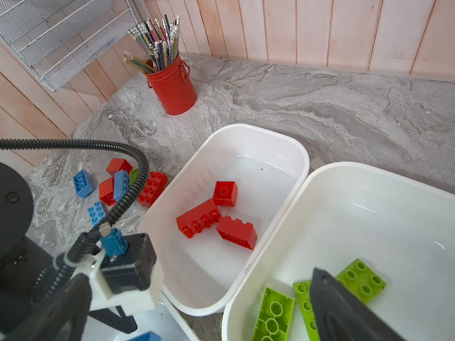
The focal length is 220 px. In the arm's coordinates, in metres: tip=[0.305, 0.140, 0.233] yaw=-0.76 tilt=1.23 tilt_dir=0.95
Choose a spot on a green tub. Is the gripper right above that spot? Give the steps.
Green tub: pixel (412, 220)
Going straight down, the gripper lands at: (264, 336)
Gap right in the image ≈ 0.181 m
Gap up in the image ≈ 0.089 m
Image right, in the arm's axes = (cos(yaw), sin(yaw)) = (cos(-0.76), sin(-0.76)) = (0.725, -0.689)
Image up, in the arm's axes = (-sin(yaw), cos(yaw)) = (0.689, 0.725)
Move = gap right × image right + gap up × image up = 0.181 × (0.725, -0.689) + 0.089 × (0.689, 0.725) = (0.193, -0.060) m
Goal = tip + move = (0.305, 0.140) + (0.193, -0.060) = (0.498, 0.080) m
Length of the move = √(0.193² + (-0.060)²) = 0.202 m
Lined up (within 0.02 m)? 0.202 ≥ 0.02, so no
